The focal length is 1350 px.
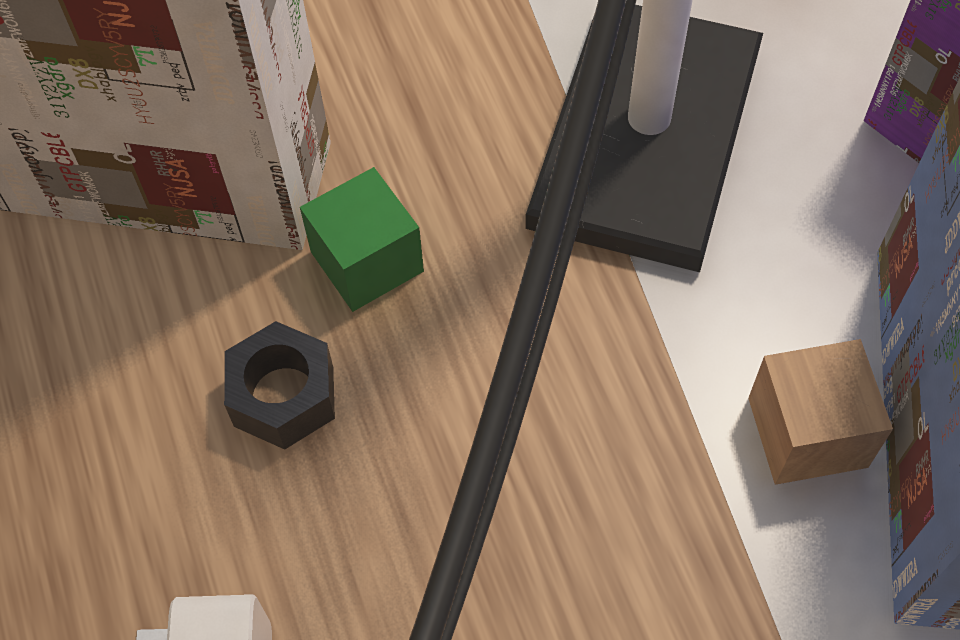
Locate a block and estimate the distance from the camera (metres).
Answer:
(363, 238), 0.512 metres

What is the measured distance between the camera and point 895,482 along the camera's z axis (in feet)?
1.593

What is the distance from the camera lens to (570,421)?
1.679ft

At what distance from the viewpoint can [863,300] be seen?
0.534 metres

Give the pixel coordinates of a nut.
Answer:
[266, 359]

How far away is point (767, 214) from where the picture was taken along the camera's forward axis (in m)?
0.553

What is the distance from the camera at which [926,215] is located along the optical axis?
472mm

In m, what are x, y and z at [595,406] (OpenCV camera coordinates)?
(0.044, 0.033, 0.514)

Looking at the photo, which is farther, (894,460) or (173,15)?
(894,460)

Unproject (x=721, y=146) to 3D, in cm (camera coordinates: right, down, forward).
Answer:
(9.9, -7.1, 55.2)

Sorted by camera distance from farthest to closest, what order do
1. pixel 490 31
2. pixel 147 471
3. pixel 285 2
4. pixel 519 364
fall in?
pixel 490 31, pixel 147 471, pixel 285 2, pixel 519 364

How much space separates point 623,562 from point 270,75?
21.3 cm

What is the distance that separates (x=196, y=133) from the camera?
0.486 metres

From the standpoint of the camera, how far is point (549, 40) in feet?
1.963

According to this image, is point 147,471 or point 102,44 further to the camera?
point 147,471

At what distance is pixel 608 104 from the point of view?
37.2 cm

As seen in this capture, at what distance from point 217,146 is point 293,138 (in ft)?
0.102

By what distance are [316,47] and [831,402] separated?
27.7cm

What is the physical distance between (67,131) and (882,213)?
0.323 metres
